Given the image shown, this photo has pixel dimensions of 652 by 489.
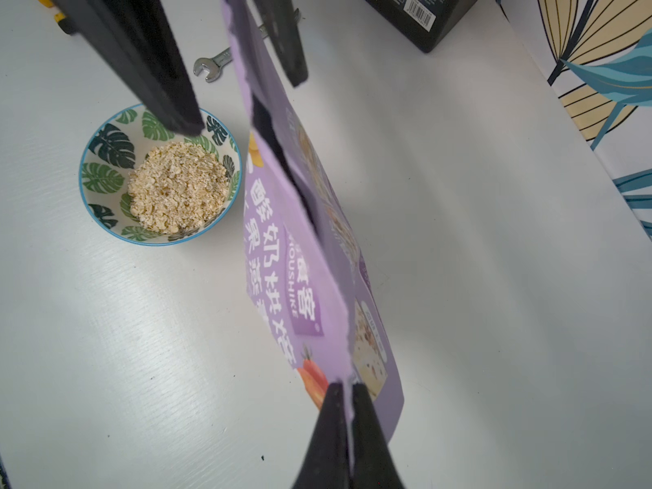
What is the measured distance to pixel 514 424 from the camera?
0.281 meters

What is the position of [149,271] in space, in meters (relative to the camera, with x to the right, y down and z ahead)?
(-0.165, 0.024, 0.274)

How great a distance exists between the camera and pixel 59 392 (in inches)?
9.82

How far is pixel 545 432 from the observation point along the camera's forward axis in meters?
0.283

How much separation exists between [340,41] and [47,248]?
37.5cm

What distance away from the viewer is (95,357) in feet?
0.842

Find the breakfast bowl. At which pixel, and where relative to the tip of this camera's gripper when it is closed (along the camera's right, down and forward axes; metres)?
[106, 156], offset (-0.192, -0.119, 0.150)

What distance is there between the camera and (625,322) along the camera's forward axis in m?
0.316

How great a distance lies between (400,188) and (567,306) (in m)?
0.244

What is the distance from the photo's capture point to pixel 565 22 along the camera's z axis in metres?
0.346

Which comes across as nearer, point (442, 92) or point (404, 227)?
point (404, 227)

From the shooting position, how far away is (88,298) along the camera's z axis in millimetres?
265

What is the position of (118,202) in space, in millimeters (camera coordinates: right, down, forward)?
(-177, -34, 250)

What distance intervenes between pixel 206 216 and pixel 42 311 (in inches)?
6.25

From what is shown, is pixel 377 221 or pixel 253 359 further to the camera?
pixel 377 221

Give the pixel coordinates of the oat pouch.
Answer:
[281, 236]

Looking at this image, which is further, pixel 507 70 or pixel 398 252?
pixel 507 70

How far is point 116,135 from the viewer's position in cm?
24.7

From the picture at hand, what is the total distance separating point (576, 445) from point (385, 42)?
50.0cm
